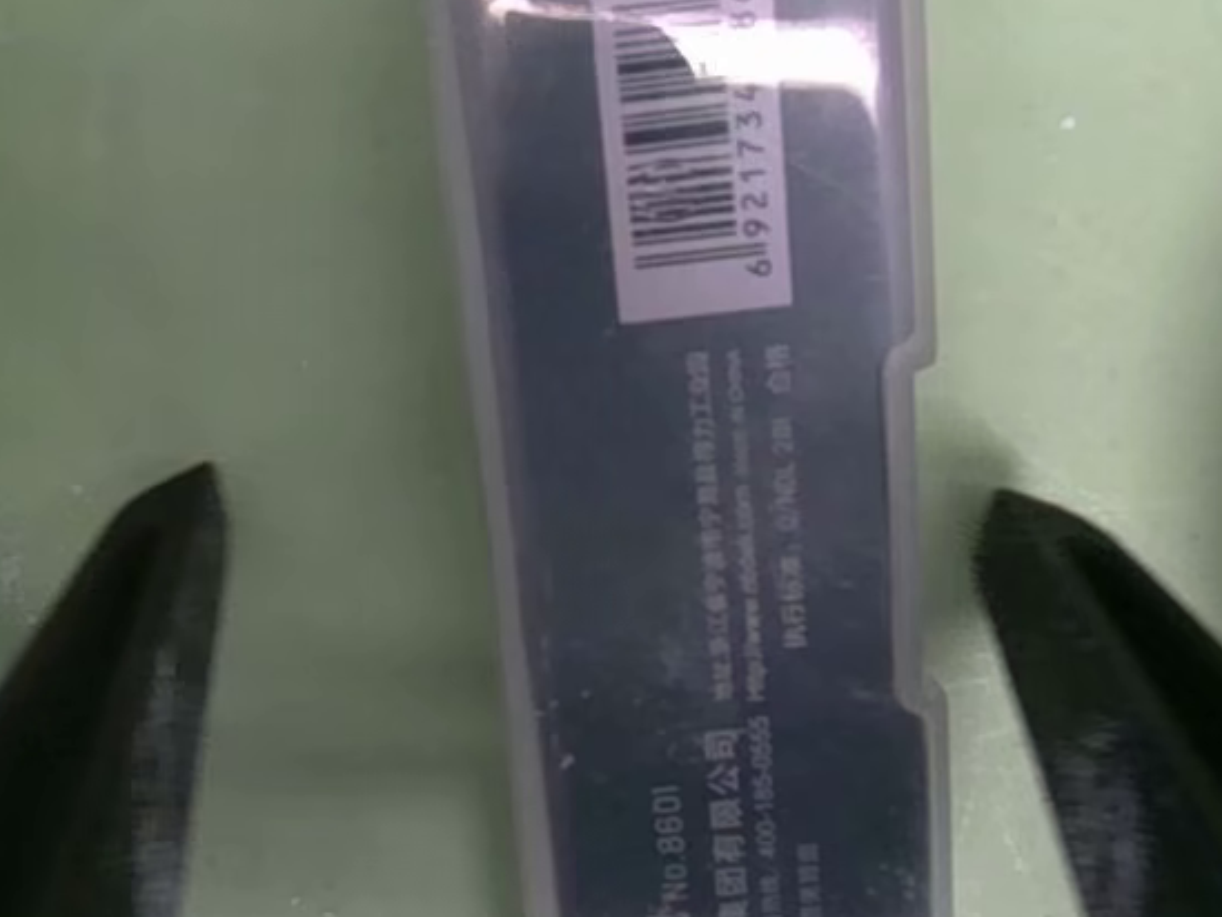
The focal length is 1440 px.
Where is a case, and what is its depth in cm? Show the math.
Location: (711, 506)
Opposite edges: (487, 502), (918, 487)
Size in pixels = sqrt((918 - 487)**2 + (502 - 487)**2) = 431 px
Physical size ~ 3.4 cm
Depth = focal length * physical size / size in pixels = 1440 * 3.4 / 431 = 11.4 cm
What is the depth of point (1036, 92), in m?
0.118
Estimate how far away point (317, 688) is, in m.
0.133
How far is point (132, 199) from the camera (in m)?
0.121
